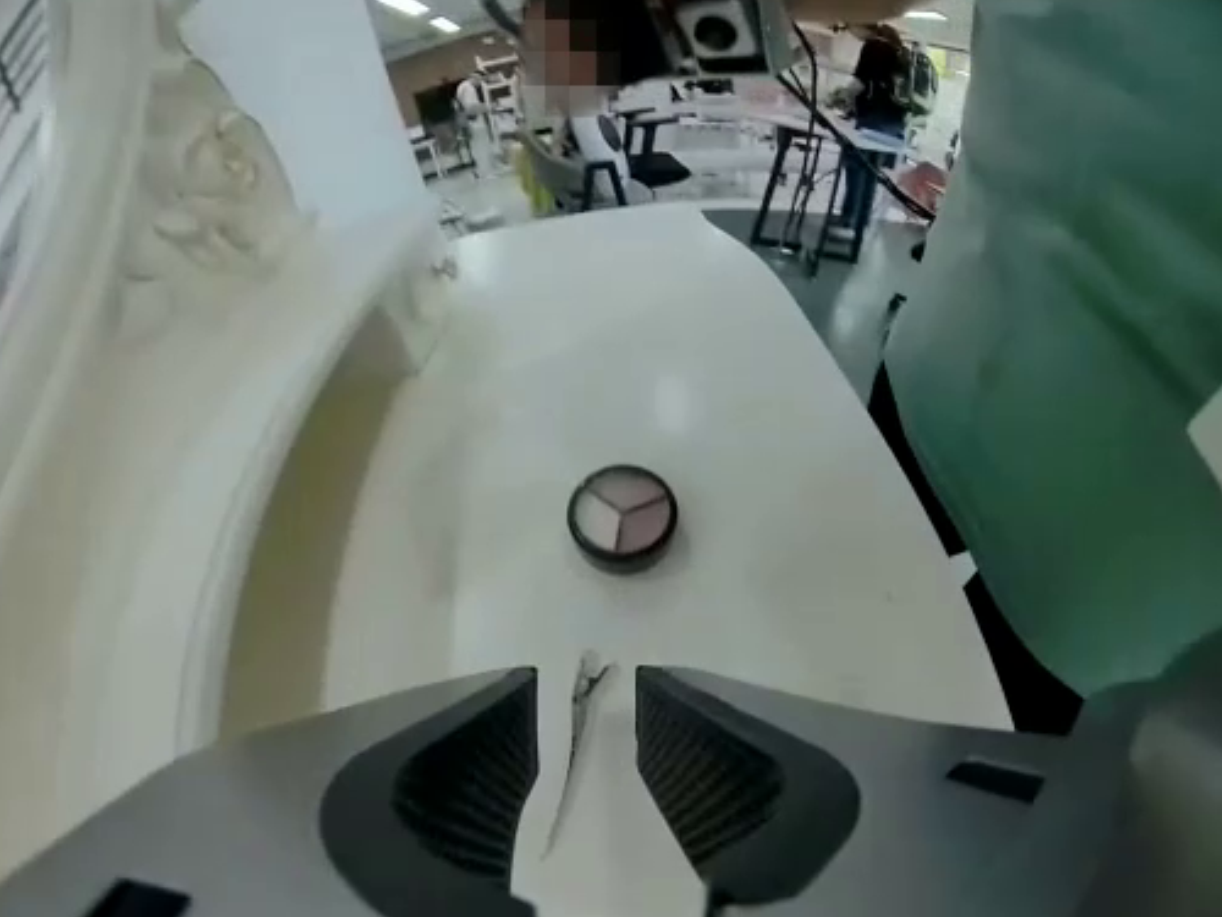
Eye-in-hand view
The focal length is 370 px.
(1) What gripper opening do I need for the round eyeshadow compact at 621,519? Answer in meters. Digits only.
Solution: 0.048
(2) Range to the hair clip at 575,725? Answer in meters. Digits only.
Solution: 0.130
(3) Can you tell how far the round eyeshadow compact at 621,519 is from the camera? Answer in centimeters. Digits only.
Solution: 15.9
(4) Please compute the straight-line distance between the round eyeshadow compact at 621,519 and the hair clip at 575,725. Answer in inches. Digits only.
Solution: 3.4
